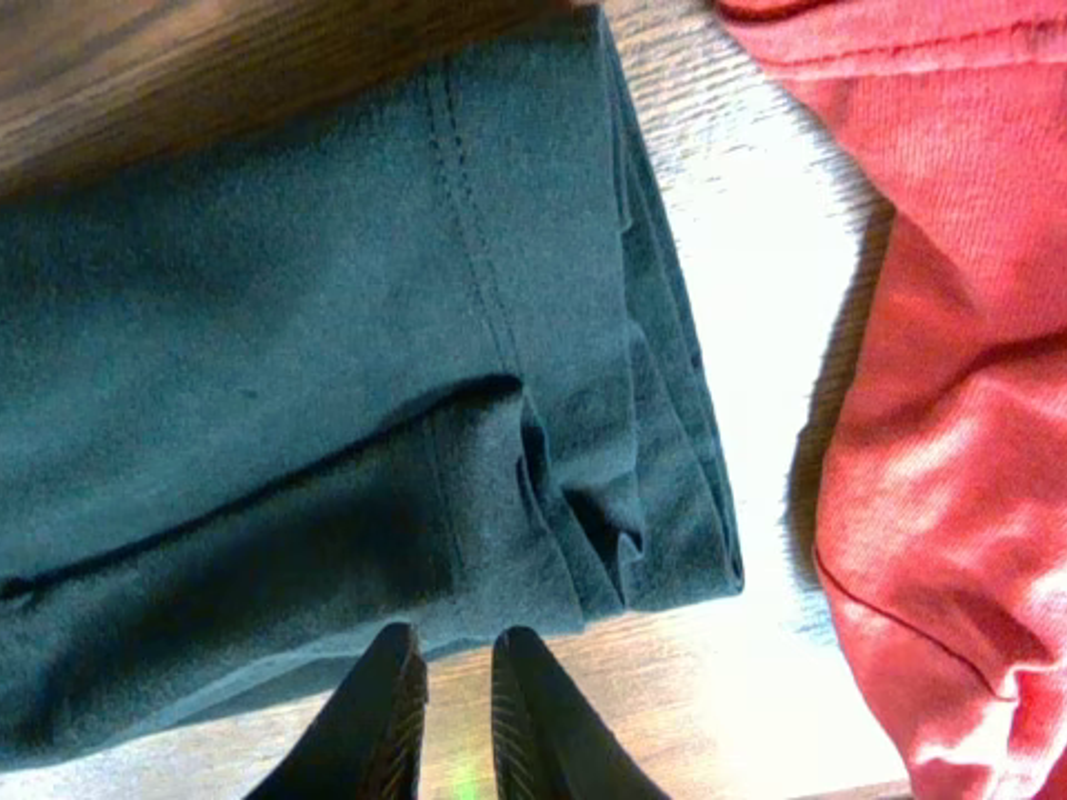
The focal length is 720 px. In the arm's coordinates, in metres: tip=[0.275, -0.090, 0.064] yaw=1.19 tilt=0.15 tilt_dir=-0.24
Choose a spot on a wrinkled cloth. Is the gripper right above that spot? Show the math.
Wrinkled cloth: at (267, 398)
Spot straight below the gripper: (451, 399)
Error right in the picture ≈ -0.038 m
Error up in the picture ≈ 0.000 m
Picture right, in the arm's axes = (cos(yaw), sin(yaw)) = (cos(1.19), sin(1.19)) = (0.372, 0.928)
Picture up, in the arm's axes = (-sin(yaw), cos(yaw)) = (-0.928, 0.372)
Move = error right * picture right + error up * picture up = -0.038 * (0.372, 0.928) + 0.000 * (-0.928, 0.372) = (-0.014, -0.035) m
New position = tip + move = (0.275, -0.090) + (-0.014, -0.035) = (0.261, -0.125) m
Length of the move = sqrt((-0.014)^2 + (-0.035)^2) = 0.038 m
Lined up (within 0.02 m)? 0.038 >= 0.02, so no
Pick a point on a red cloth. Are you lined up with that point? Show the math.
Red cloth: at (992, 101)
Spot straight below the gripper: (451, 399)
Error right in the picture ≈ 0.071 m
Error up in the picture ≈ 0.063 m
Picture right, in the arm's axes = (cos(yaw), sin(yaw)) = (cos(1.19), sin(1.19)) = (0.372, 0.928)
Picture up, in the arm's axes = (-sin(yaw), cos(yaw)) = (-0.928, 0.372)
Move = error right * picture right + error up * picture up = 0.071 * (0.372, 0.928) + 0.063 * (-0.928, 0.372) = (-0.032, 0.089) m
New position = tip + move = (0.275, -0.090) + (-0.032, 0.089) = (0.243, -0.001) m
Length of the move = sqrt((-0.032)^2 + 0.089^2) = 0.095 m
Lined up (within 0.02 m)? 0.095 >= 0.02, so no
